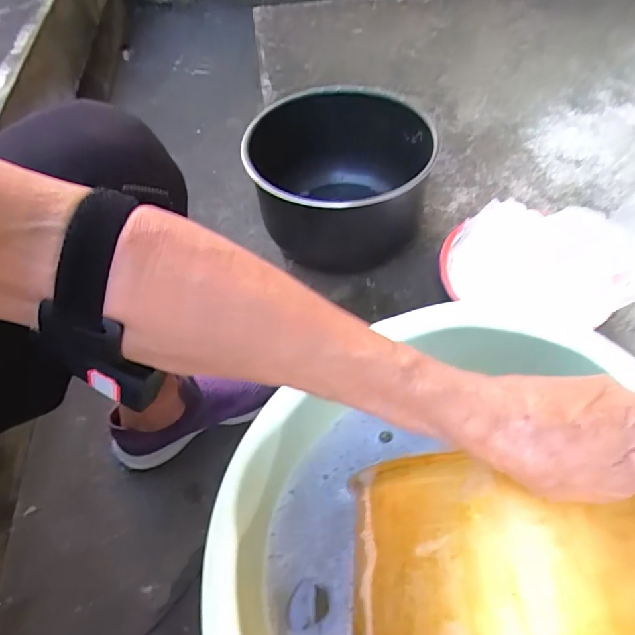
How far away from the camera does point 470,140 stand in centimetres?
83.1

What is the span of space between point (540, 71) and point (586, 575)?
99.4 centimetres

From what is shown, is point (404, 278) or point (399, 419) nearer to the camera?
point (399, 419)

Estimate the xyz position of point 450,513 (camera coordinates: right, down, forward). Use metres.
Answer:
(0.071, 0.105, 0.260)

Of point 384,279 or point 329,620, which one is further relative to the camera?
point 384,279

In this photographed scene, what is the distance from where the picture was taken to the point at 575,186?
0.731 metres

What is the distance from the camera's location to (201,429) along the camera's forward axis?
0.634 m

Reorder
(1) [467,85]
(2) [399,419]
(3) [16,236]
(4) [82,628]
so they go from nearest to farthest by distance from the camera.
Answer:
(3) [16,236] → (2) [399,419] → (4) [82,628] → (1) [467,85]

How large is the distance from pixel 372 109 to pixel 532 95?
1.359ft

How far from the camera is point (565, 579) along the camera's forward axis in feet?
0.741

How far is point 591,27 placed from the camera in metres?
1.063

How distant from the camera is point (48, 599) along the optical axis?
559 millimetres

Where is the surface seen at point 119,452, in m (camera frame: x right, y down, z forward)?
(-0.249, 0.170, 0.612)

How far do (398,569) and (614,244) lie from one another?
0.393 m

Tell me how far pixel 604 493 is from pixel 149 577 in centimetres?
52.7

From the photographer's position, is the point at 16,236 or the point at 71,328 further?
the point at 71,328

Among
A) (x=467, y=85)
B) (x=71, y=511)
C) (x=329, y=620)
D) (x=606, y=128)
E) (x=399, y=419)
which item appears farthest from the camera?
(x=467, y=85)

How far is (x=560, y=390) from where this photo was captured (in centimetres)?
23.9

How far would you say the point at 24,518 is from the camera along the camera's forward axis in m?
0.613

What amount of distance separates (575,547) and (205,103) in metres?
1.233

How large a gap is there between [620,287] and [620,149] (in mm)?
433

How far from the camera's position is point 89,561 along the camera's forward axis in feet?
1.925

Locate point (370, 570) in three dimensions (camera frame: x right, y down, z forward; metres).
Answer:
(0.031, 0.151, 0.291)
